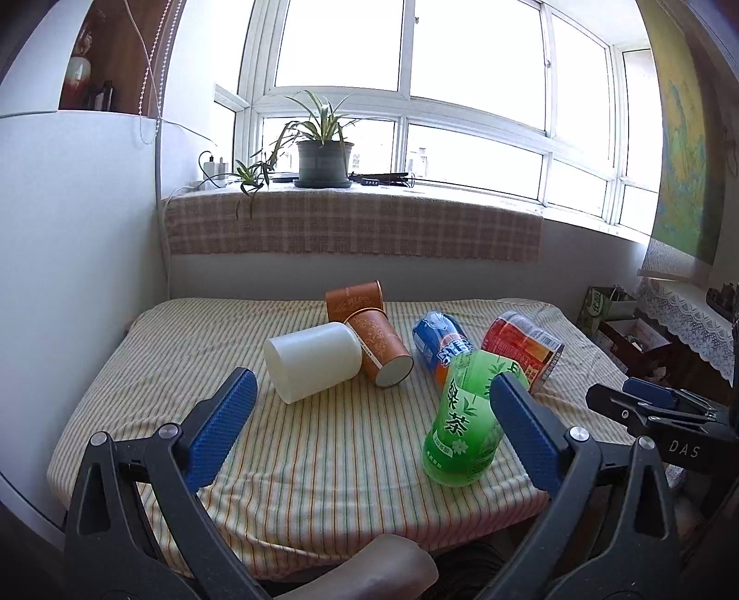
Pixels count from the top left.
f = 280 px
What's the distance between the point at x=476, y=70 and the point at x=361, y=282?
(A) 1359 millimetres
(B) 708 millimetres
=> A
Please report the distance between the lens and the point at x=476, y=70.
(A) 1085 millimetres
(B) 165 millimetres
(C) 579 millimetres
(D) 309 millimetres
=> A
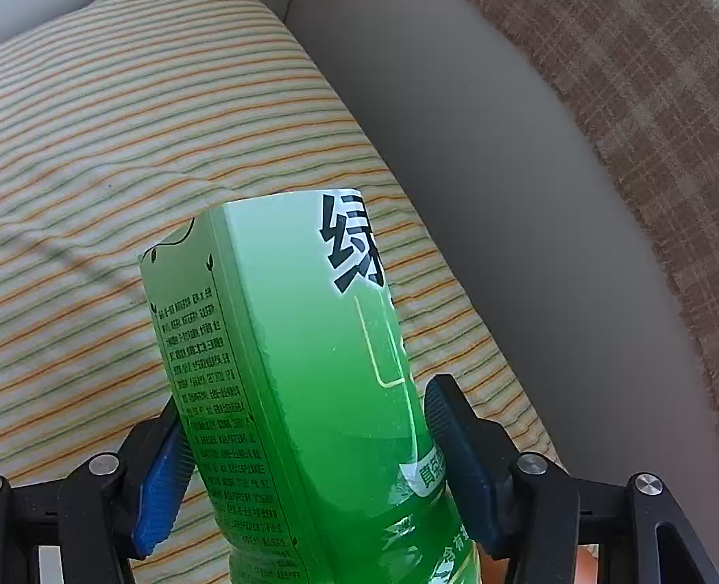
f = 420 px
What's the distance between the point at x=182, y=63 and the point at x=614, y=134?
(A) 536 millimetres
(B) 274 millimetres
(C) 1050 millimetres
(D) 140 millimetres
=> B
Please report the distance between the lens and the point at x=59, y=297.
(A) 283 millimetres
(B) 44 millimetres
(C) 81 millimetres
(D) 152 millimetres
=> D
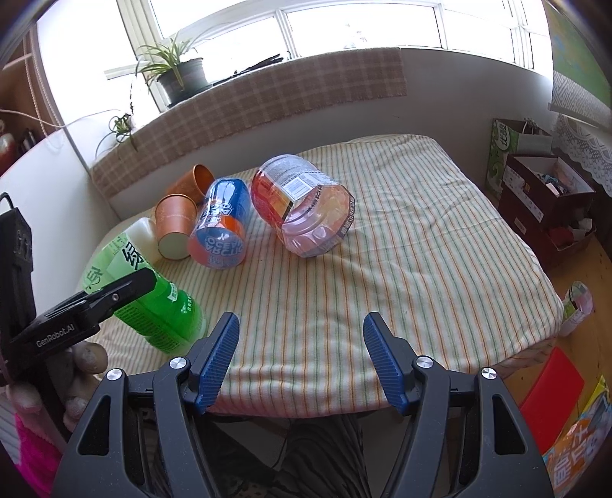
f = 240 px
What's the distance between the point at x=359, y=361 and the point at x=189, y=104?
(A) 2439 millimetres
(B) 1199 millimetres
(C) 4963 millimetres
(D) 589 millimetres
=> D
Please report the distance between the lens and the point at x=454, y=136.
(A) 479 millimetres
(B) 130 millimetres
(C) 201 millimetres
(D) 311 millimetres
=> A
